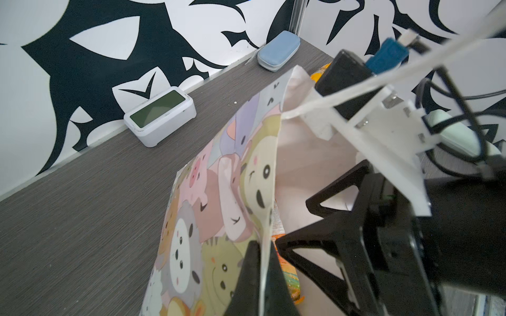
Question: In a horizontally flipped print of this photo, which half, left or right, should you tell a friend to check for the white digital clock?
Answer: right

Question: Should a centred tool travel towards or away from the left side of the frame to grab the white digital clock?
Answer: towards

